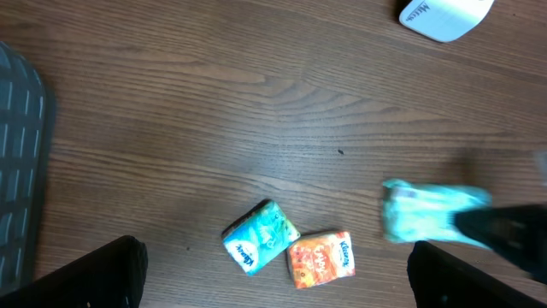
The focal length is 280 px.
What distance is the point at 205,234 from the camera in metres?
0.324

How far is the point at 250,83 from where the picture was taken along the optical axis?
0.339 m

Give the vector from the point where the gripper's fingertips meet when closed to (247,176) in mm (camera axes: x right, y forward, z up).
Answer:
(-32, 239, 7)

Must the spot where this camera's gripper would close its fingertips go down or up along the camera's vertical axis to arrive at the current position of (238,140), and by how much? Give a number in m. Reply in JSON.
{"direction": "up", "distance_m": 0.051}

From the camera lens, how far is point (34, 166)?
0.851 feet

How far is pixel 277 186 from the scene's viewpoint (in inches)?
13.41

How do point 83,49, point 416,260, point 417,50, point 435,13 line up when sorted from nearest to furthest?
1. point 416,260
2. point 83,49
3. point 435,13
4. point 417,50

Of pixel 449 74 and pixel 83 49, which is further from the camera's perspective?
pixel 449 74

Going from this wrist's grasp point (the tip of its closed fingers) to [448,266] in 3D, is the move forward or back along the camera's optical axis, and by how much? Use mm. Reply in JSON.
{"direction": "back", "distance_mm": 20}

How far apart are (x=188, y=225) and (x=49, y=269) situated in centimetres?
15.1

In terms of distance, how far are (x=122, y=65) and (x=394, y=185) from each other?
14.30 inches

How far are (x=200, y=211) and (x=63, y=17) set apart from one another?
264 millimetres

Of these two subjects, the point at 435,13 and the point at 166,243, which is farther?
the point at 435,13

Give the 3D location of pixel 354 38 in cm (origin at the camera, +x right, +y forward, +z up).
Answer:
(10.5, 36.5, 15.4)

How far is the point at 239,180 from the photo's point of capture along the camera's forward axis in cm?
33.3

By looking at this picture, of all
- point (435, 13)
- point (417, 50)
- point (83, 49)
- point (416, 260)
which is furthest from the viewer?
point (417, 50)

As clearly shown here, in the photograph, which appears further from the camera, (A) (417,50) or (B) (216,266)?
(A) (417,50)

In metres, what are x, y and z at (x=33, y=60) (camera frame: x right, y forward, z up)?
(-0.262, 0.298, 0.102)

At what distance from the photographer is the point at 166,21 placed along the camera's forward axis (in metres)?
0.323

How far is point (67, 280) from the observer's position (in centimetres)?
6.4

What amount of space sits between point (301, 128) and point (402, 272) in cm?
23.5

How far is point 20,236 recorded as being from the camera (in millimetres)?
248

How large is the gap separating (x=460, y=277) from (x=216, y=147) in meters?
0.287

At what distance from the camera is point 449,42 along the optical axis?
390mm

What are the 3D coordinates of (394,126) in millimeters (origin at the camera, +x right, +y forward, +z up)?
(160, 371, 38)

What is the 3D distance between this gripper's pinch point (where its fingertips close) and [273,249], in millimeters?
227

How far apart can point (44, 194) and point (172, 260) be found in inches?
6.07
